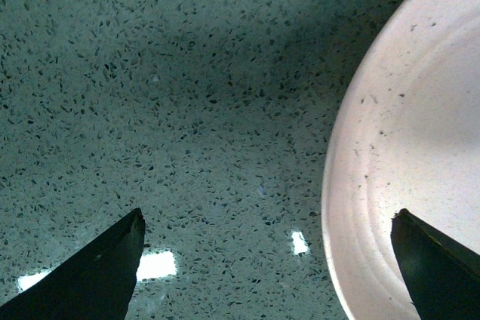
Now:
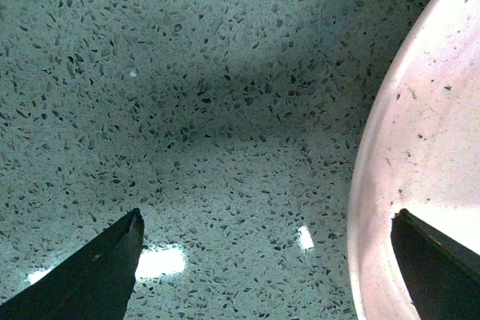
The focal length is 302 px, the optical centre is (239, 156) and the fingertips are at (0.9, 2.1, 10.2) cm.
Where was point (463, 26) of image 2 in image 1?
[411, 49]
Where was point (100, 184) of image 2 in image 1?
[125, 167]
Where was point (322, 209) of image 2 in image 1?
[304, 191]
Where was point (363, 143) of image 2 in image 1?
[334, 135]
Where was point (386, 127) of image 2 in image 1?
[354, 125]
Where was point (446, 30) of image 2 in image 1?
[398, 51]
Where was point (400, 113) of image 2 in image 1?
[364, 114]
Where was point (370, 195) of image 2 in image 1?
[341, 178]
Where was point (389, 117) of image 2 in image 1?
[355, 117]
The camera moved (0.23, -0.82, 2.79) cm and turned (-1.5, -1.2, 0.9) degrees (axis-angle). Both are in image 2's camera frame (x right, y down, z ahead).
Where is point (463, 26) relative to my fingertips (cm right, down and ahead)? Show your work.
In image 1: (411, 49)
Lens distortion: small
With the camera's turn undone = (411, 49) rotated by (1.5, 1.2, -0.9) degrees = (419, 36)
Parallax in x = 419 − 463 = -44 px
Pixels from centre = 419 − 239 = 180 px
Depth = (focal length × move right − pixels from centre × move ahead) ÷ parallax = (302 × 0.23 − 180 × 2.79) ÷ (-44) = (69.46 − 502.2) ÷ (-44) = -432.74 ÷ (-44) = 9.8 cm
Right of the camera = (x − centre x) × depth ÷ focal length = (463 − 239) × 9.8 ÷ 302 = 7.3 cm
Down from the camera = (y − centre y) × depth ÷ focal length = (26 − 156) × 9.8 ÷ 302 = -4.2 cm
From the fingertips = (right, down, depth) − fingertips = (7.3, -4.2, 9.8) − (0.9, 2.1, 10.2) = (6.4, -6.3, -0.4) cm
Between the fingers? no
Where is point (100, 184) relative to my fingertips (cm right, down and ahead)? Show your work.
In image 1: (125, 167)
Lens distortion: small
With the camera's turn undone = (125, 167) rotated by (1.5, 1.2, -0.9) degrees = (132, 161)
Parallax in x = 132 − 100 = 32 px
Pixels from centre = 132 − 239 = -107 px
Depth = (focal length × move right − pixels from centre × move ahead) ÷ parallax = (302 × 0.23 − (-107) × 2.79) ÷ 32 = (69.46 − (-298.53)) ÷ 32 = 367.99 ÷ 32 = 11.5 cm
Right of the camera = (x − centre x) × depth ÷ focal length = (100 − 239) × 11.5 ÷ 302 = -5.3 cm
Down from the camera = (y − centre y) × depth ÷ focal length = (184 − 156) × 11.5 ÷ 302 = 1.1 cm
From the fingertips = (right, down, depth) − fingertips = (-5.3, 1.1, 11.5) − (0.9, 2.1, 10.2) = (-6.2, -1.0, 1.3) cm
Between the fingers? no
